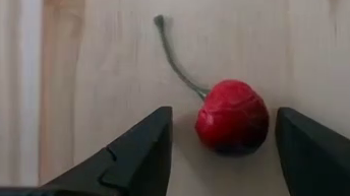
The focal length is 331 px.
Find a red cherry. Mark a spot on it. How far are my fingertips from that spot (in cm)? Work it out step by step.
Where the fingertips would meet: pixel (231, 124), depth ≈ 11.0 cm
Red cherry: pixel (231, 115), depth ≈ 10.1 cm
Forward = object depth − fingertip depth = 10.1 − 11.0 = -0.9 cm
Right of the fingertips ≈ -0.1 cm
Down from the fingertips ≈ -0.4 cm
Distance = √(forward² + right² + down²) = √((-0.9)² + (-0.1)² + (-0.4)²) = 1.0 cm
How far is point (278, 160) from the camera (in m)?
0.112
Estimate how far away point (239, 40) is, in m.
0.117
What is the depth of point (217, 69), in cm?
11.5
